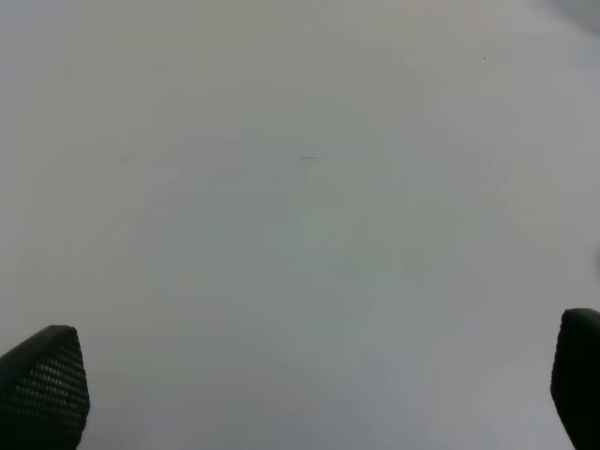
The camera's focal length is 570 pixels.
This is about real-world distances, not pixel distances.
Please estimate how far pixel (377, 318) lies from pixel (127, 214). Roughly 19.6 cm.
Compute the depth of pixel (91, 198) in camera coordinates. Roughly 42.6 cm.
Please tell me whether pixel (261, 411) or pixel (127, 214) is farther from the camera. Pixel (127, 214).
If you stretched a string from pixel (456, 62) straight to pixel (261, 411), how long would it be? Roughly 34.7 cm.
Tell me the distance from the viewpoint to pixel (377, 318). Roughly 38.1 cm.
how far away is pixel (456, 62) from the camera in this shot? Roughly 51.3 cm.
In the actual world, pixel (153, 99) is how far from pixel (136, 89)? Roughly 1.9 cm.
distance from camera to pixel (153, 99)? Roughly 48.0 cm.
